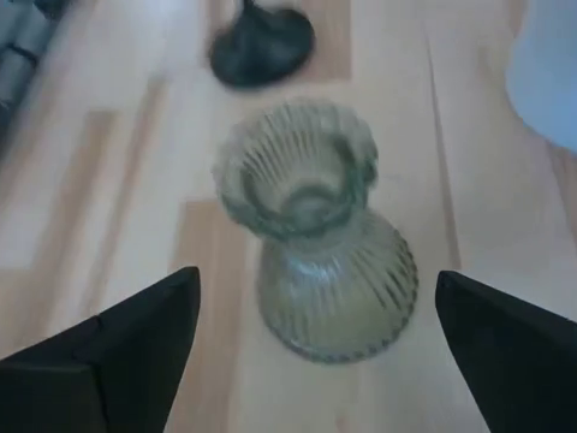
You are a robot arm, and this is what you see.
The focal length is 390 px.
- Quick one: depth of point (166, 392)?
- The z-distance from the camera to point (166, 392) is 8.3 cm.
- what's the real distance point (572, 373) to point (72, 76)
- Measured point to point, point (572, 373) and point (72, 76) are 31.9 cm apart.
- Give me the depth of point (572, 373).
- Relative to the camera, point (572, 373) sits at a depth of 6.1 cm.
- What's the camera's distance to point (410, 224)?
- From the viewpoint of this photo, point (410, 224) is 17.6 cm away.
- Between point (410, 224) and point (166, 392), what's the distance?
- The Euclidean distance from point (410, 224) to point (166, 392) measures 12.8 cm.
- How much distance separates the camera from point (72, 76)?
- From the viewpoint of this photo, point (72, 76) is 27.6 cm away.
